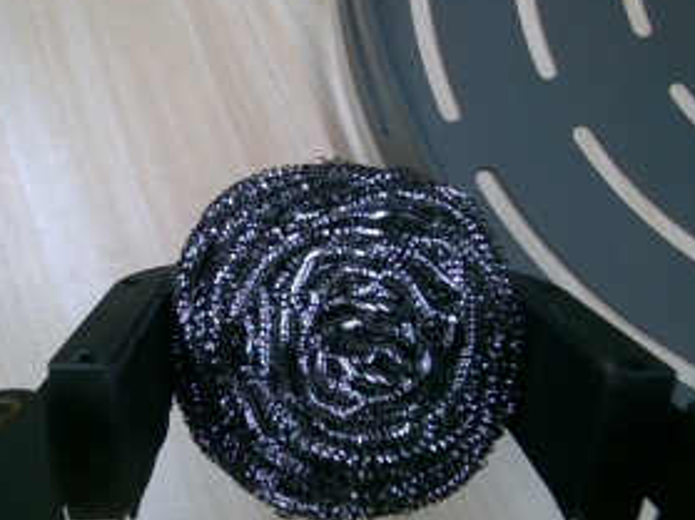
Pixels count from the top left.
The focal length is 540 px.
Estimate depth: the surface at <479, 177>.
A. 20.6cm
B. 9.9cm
A.
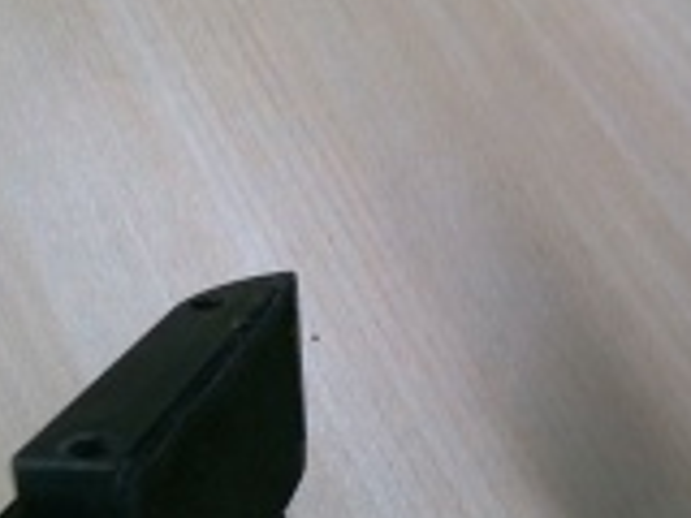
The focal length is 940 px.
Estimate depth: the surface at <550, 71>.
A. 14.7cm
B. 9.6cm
A.
